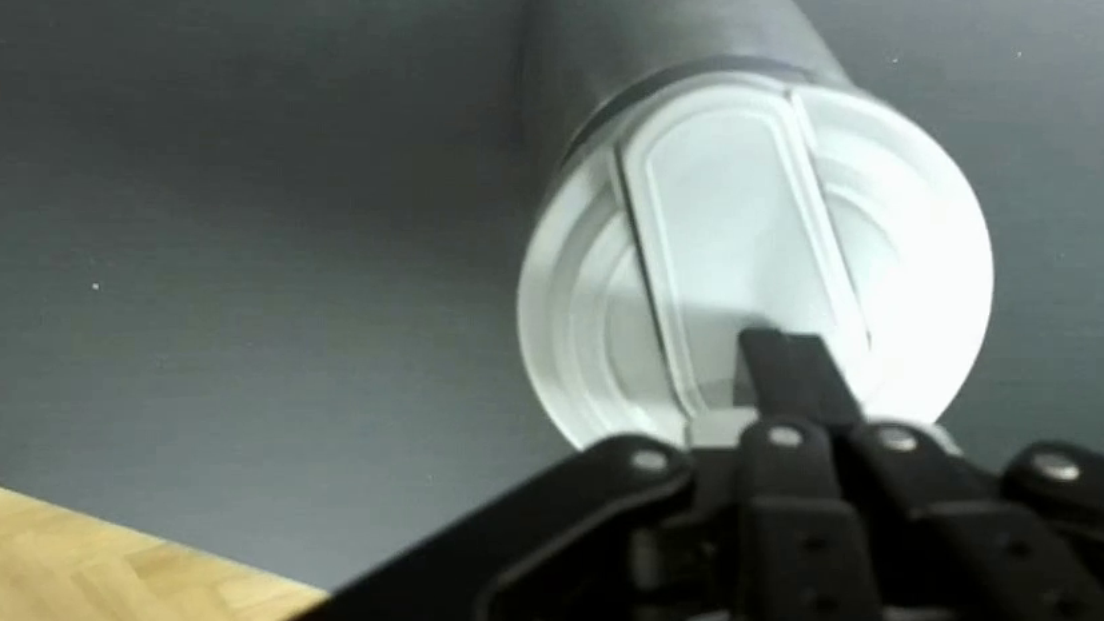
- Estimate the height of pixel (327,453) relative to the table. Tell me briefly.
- Its height is 0.000 m.
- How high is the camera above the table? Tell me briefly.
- It's 0.393 m up.
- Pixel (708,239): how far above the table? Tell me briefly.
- Its height is 0.228 m.
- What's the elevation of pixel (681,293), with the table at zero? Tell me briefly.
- It's 0.233 m up.
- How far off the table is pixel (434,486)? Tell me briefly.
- Its height is 0.000 m.
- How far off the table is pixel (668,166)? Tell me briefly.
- It's 0.220 m up.
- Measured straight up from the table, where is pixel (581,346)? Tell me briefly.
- Its height is 0.224 m.
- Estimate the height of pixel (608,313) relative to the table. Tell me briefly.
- It's 0.224 m up.
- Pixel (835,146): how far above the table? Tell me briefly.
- Its height is 0.215 m.
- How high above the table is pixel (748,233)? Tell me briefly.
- It's 0.228 m up.
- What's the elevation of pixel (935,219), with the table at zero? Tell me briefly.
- Its height is 0.218 m.
